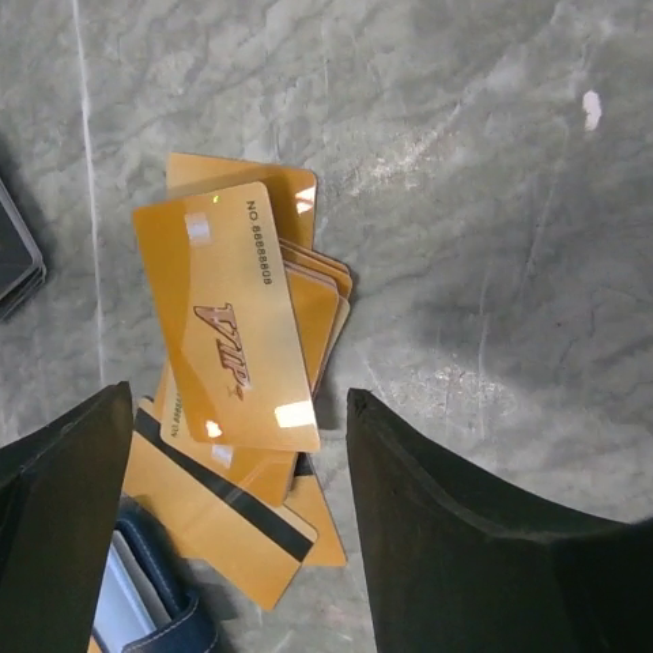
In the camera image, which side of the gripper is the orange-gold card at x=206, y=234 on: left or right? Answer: left
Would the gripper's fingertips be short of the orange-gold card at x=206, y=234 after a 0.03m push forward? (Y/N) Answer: Y
